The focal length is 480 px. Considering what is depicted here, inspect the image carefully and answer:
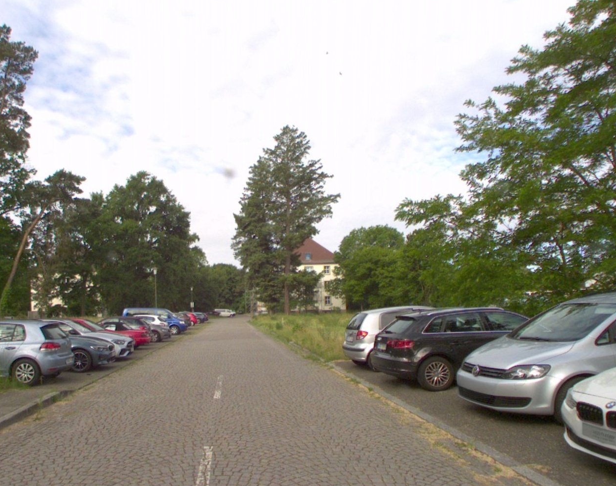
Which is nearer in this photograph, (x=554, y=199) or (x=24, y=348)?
(x=24, y=348)

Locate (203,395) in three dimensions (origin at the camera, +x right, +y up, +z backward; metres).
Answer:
(-1.88, -2.70, -8.14)

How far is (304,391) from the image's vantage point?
888cm

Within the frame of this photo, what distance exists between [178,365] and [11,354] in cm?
467

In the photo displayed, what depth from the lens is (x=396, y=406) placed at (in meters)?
7.80

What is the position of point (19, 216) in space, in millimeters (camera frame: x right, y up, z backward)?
(-37159, 3641, -56897)

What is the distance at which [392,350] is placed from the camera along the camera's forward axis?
9137 millimetres

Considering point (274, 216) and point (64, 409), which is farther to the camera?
point (274, 216)

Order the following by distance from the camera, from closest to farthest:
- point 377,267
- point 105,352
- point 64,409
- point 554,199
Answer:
point 64,409, point 105,352, point 554,199, point 377,267

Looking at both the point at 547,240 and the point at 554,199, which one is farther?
the point at 547,240

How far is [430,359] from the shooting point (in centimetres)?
887

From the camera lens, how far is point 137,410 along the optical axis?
6881 mm

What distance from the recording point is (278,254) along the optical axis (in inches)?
2835

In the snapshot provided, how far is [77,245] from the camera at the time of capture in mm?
65903

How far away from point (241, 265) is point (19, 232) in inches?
1340

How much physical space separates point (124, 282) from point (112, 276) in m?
2.07

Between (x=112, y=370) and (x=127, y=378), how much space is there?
1964mm

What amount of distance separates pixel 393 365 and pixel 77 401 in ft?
19.1

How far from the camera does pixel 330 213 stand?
2852 inches

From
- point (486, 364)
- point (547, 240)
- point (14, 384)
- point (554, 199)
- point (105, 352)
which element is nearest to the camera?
point (486, 364)

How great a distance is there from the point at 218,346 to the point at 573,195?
12914mm

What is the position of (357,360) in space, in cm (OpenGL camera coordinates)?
(124, -309, -1279)

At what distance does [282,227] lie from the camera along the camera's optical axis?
72.3 meters
